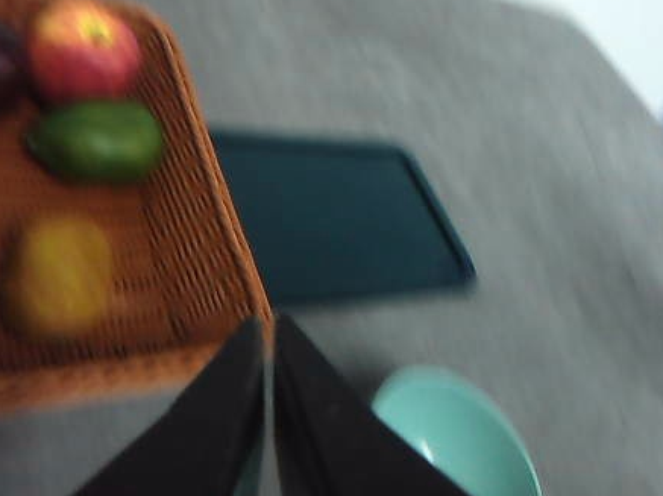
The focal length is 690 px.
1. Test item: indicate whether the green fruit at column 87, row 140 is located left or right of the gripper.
Left.
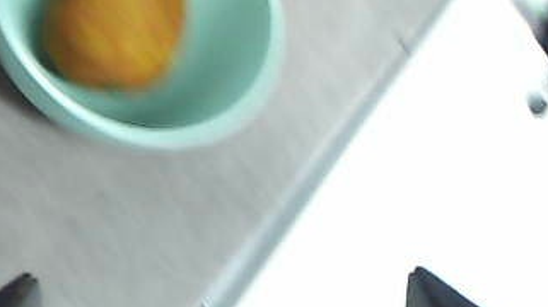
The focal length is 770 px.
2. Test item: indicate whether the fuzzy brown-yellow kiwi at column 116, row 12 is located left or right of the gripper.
Left.
